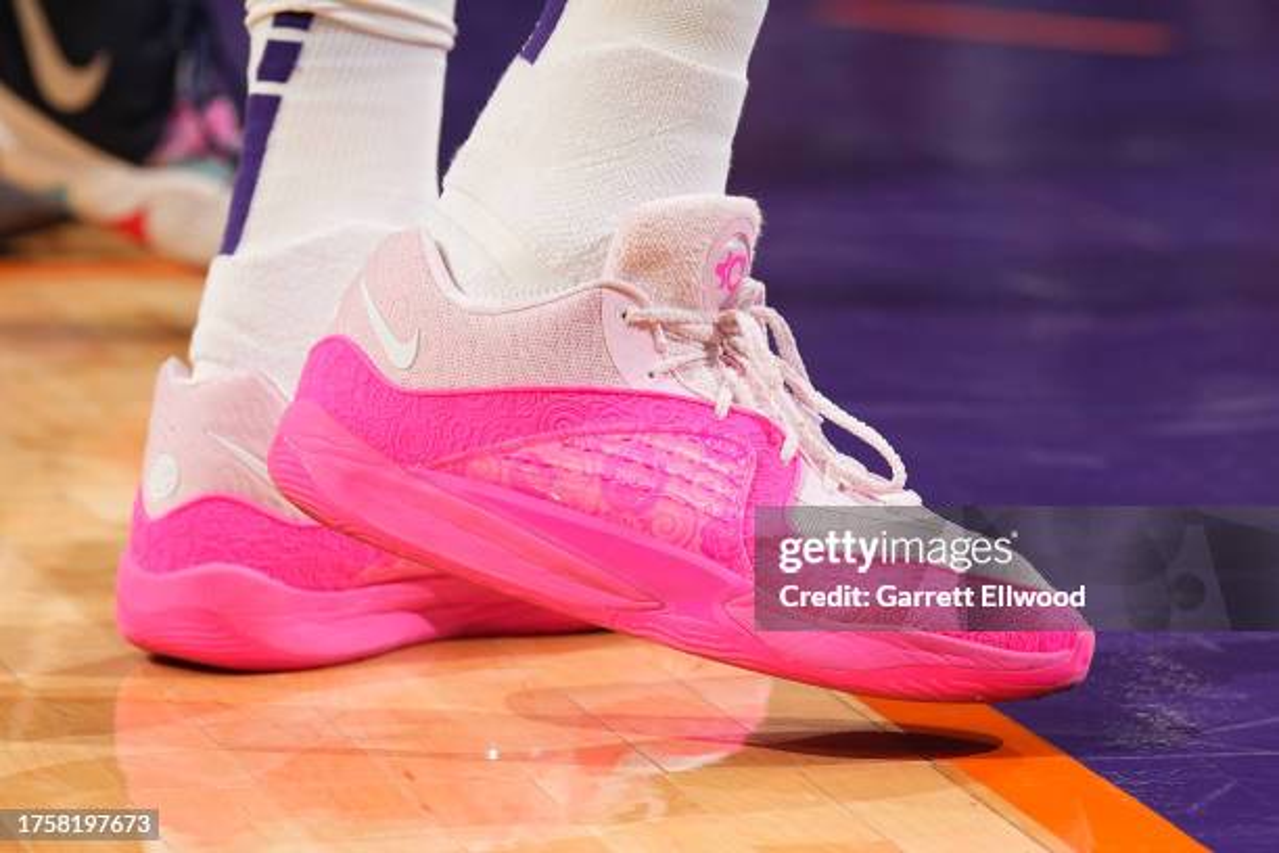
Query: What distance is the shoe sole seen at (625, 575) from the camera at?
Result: 139.8 centimeters
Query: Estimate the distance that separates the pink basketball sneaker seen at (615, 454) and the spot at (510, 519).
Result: 4.7 centimeters
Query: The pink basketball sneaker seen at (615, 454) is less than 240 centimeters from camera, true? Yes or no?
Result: yes
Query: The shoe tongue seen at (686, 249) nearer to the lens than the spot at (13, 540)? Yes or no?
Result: yes
